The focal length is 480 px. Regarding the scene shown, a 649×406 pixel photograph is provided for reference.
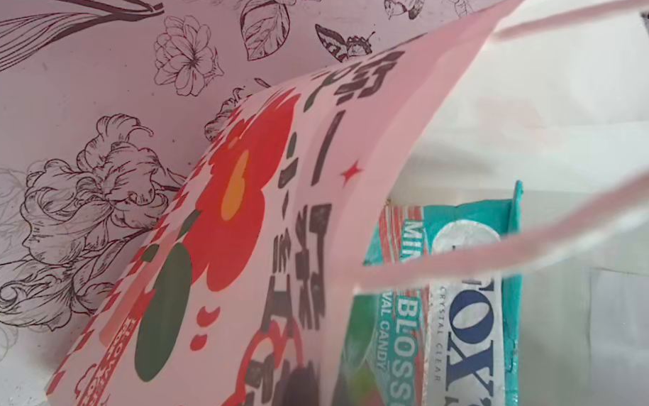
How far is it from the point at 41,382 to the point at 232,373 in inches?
9.33

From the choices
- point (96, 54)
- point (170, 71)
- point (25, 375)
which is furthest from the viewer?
point (170, 71)

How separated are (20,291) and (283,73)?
0.798 ft

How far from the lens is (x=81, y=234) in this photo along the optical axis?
32.0 centimetres

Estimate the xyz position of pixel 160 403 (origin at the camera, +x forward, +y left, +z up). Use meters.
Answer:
(0.148, 0.048, -0.053)

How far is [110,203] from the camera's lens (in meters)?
0.331

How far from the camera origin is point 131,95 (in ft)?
1.142

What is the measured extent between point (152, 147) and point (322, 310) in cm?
29.7

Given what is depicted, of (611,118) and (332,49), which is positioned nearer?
(611,118)

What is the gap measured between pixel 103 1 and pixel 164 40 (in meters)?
0.052

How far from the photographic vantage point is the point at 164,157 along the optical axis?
35.2 cm

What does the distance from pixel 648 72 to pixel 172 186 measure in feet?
0.973

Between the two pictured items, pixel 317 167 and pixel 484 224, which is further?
pixel 484 224

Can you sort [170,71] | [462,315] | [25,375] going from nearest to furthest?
1. [462,315]
2. [25,375]
3. [170,71]

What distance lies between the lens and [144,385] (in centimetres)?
16.2

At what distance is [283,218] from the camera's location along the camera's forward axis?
0.431 feet

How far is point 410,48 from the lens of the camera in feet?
0.410

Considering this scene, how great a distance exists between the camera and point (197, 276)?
16.8cm

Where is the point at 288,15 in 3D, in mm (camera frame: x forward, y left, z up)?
(424, 35, 163)

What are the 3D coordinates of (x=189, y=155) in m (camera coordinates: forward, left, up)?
(0.361, 0.104, 0.036)

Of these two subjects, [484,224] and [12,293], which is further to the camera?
[12,293]

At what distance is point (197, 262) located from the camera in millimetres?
174

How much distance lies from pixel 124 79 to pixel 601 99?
1.022 feet
